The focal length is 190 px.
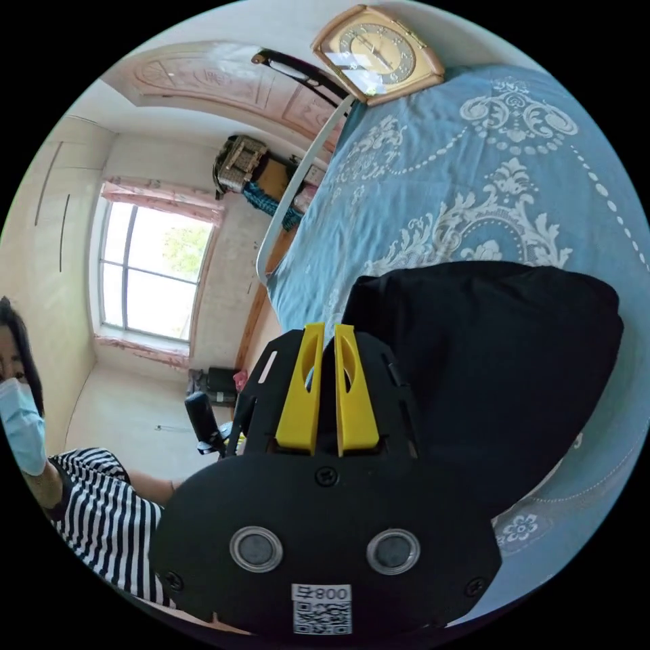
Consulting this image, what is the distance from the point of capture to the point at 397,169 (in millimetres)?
339

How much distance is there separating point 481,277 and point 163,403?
4.47m

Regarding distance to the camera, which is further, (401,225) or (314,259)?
(314,259)

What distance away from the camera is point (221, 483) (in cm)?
3.9

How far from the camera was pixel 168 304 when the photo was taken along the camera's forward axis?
116.12 inches

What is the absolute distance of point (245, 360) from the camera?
3861 mm

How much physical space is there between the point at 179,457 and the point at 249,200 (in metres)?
4.17

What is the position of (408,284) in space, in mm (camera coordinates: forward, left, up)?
(260, -118, 69)

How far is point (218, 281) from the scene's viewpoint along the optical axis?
294.2 cm

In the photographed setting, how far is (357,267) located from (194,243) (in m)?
3.44

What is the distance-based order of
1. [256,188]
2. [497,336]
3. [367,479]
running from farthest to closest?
1. [256,188]
2. [497,336]
3. [367,479]

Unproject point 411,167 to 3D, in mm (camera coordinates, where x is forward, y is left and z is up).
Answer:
(304, -184, 361)

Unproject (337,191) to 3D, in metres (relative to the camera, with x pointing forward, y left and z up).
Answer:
(0.549, -0.031, 0.474)

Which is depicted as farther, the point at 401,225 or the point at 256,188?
the point at 256,188

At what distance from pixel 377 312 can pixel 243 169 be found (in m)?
2.31

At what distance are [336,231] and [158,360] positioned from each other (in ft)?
14.13

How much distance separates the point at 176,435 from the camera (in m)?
2.36

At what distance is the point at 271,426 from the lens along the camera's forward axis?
0.06 meters

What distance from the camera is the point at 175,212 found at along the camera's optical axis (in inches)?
78.42

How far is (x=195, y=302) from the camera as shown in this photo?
9.843ft

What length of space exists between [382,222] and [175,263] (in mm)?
3773

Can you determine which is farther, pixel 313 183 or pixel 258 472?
pixel 313 183

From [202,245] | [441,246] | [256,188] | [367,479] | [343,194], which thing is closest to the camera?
[367,479]
